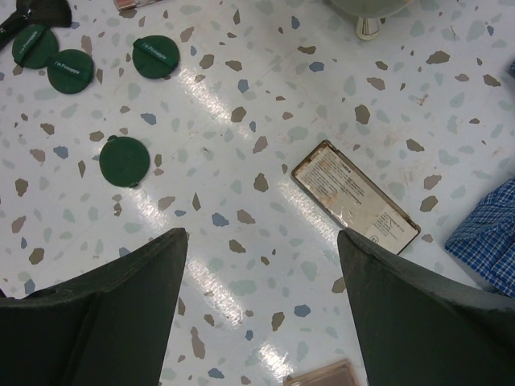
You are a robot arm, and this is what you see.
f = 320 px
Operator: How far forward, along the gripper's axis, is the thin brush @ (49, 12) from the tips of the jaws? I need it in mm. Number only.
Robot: 306
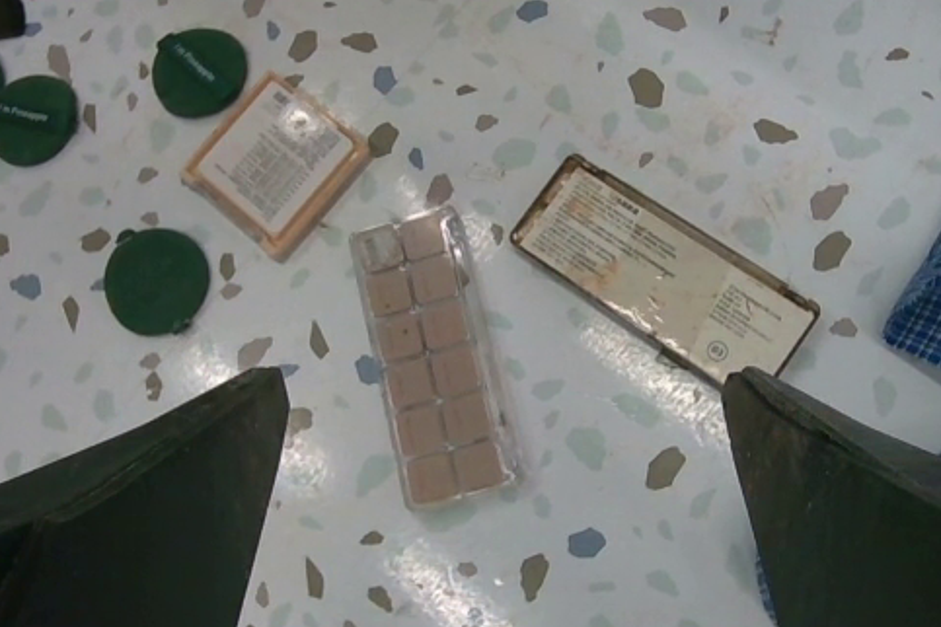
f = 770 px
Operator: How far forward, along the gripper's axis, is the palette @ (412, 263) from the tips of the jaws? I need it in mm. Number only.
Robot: 152
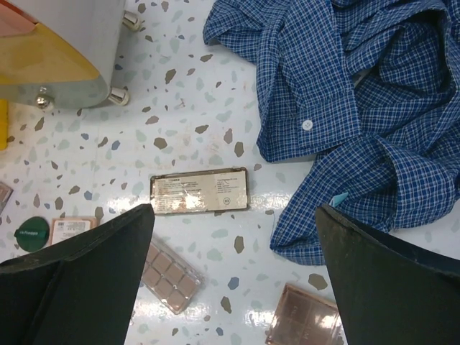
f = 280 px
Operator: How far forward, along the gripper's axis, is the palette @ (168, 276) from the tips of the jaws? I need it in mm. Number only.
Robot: 44
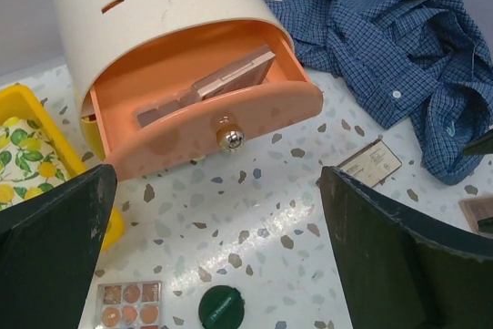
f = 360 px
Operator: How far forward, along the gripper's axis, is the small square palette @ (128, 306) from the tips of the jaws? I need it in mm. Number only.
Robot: 21
